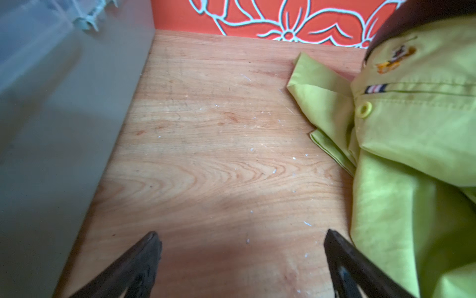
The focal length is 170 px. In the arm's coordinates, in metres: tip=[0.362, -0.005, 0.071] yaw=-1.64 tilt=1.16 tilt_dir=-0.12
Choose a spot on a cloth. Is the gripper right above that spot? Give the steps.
Cloth: at (394, 121)
Where the gripper would land: (232, 255)
Gap right in the image ~ 0.130 m
Gap up in the image ~ 0.082 m
Image right, in the arm's axes = (cos(yaw), sin(yaw)) = (cos(-1.64), sin(-1.64)) = (-0.069, -0.998)
Image up, in the arm's axes = (-sin(yaw), cos(yaw)) = (0.998, -0.069)
Move = gap right * image right + gap up * image up = 0.130 * (-0.069, -0.998) + 0.082 * (0.998, -0.069) = (0.073, -0.135) m
New position = tip + move = (0.362, -0.005) + (0.073, -0.135) = (0.435, -0.140) m
Distance to move = sqrt(0.073**2 + (-0.135)**2) = 0.153 m
Lined up (within 0.02 m)? 0.153 >= 0.02, so no
